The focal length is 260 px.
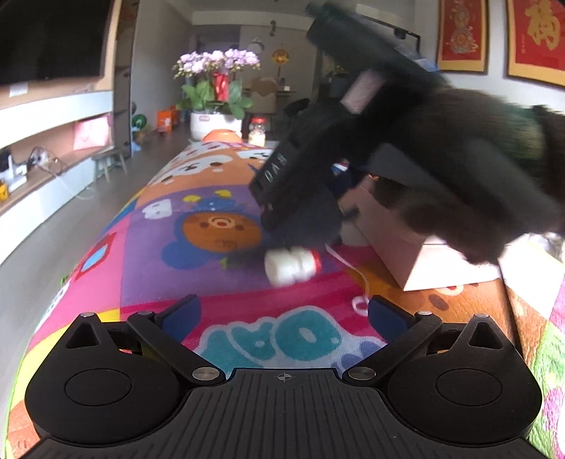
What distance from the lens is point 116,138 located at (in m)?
2.140

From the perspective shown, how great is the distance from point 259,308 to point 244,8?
608.7 cm

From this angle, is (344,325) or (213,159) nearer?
(344,325)

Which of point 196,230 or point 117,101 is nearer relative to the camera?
point 196,230

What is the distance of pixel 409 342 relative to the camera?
7.4 centimetres

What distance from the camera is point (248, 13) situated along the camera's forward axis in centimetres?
410.0

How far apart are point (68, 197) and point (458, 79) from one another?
10.363 feet

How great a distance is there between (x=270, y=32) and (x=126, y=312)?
18.989 feet

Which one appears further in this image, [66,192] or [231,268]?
[66,192]

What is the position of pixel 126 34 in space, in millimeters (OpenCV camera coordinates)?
(-1538, -1958, 1697)

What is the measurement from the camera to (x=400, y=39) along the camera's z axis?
1.949m

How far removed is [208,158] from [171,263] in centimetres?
30.1

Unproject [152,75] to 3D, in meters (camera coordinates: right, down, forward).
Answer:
(-1.925, -2.323, 3.028)

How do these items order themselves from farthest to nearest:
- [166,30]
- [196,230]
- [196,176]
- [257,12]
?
[257,12]
[166,30]
[196,176]
[196,230]

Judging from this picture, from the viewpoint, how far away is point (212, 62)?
961 millimetres

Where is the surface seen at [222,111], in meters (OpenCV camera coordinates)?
(-0.271, -0.550, 1.081)

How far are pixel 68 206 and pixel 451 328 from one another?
1995 millimetres

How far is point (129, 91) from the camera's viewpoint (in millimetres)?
2103

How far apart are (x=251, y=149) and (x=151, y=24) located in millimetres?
3709

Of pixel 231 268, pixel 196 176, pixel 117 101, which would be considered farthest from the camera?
pixel 117 101

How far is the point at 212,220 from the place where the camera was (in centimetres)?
28.4

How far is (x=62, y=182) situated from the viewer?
1.288 m

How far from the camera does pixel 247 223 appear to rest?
297mm
